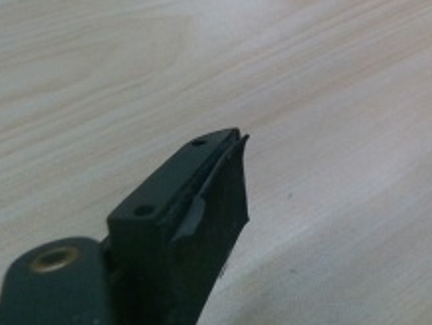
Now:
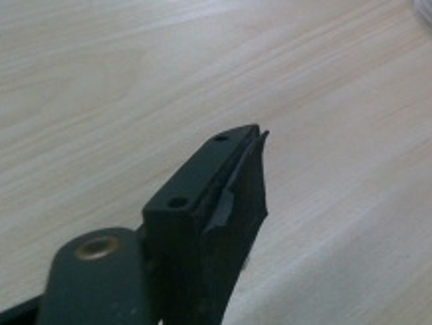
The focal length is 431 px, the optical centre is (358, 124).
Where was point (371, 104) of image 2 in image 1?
[424, 84]
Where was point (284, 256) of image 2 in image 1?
[335, 239]
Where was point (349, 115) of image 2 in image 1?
[402, 95]
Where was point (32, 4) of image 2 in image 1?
out of view
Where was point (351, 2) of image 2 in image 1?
out of view
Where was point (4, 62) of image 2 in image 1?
[53, 23]
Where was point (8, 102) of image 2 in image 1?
[57, 64]
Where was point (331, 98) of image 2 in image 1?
[383, 76]
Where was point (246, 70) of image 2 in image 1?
[295, 42]
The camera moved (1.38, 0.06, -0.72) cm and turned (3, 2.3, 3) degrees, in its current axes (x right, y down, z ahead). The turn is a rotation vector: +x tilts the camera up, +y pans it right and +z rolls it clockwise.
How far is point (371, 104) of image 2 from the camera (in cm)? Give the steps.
Match in image 1: (424, 84)
Lens distortion: small
With the camera's turn undone = (424, 84) rotated by (-3, -2.3, -3) degrees = (405, 104)
Disparity in x = 405 − 371 = 34 px
Pixels from centre = 405 − 358 = 47 px
Depth = (focal length × move right − pixels from centre × move ahead) ÷ disparity = (431 × 1.38 − 47 × (-0.72)) ÷ 34 = (594.78 − (-33.84)) ÷ 34 = 628.62 ÷ 34 = 18.5 cm
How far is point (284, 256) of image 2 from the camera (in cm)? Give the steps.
Match in image 1: (335, 239)
Lens distortion: small
With the camera's turn undone = (335, 239) rotated by (-3, -2.3, -3) degrees = (324, 265)
Disparity in x = 324 − 284 = 40 px
Pixels from centre = 324 − 358 = -34 px
Depth = (focal length × move right − pixels from centre × move ahead) ÷ disparity = (431 × 1.38 − (-34) × (-0.72)) ÷ 40 = (594.78 − 24.48) ÷ 40 = 570.3 ÷ 40 = 14.3 cm
